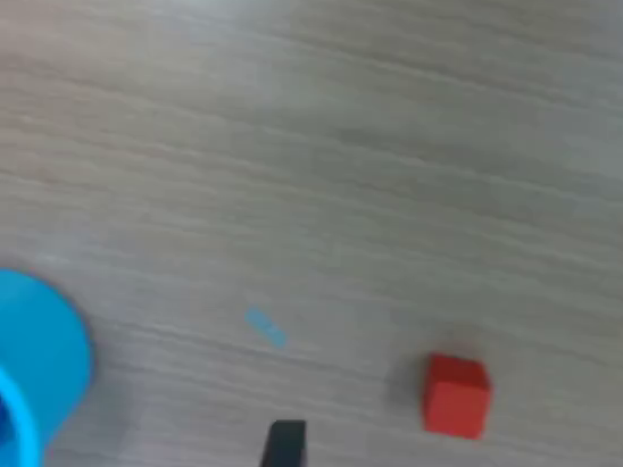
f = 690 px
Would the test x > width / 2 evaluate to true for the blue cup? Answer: no
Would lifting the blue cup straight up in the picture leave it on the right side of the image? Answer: no
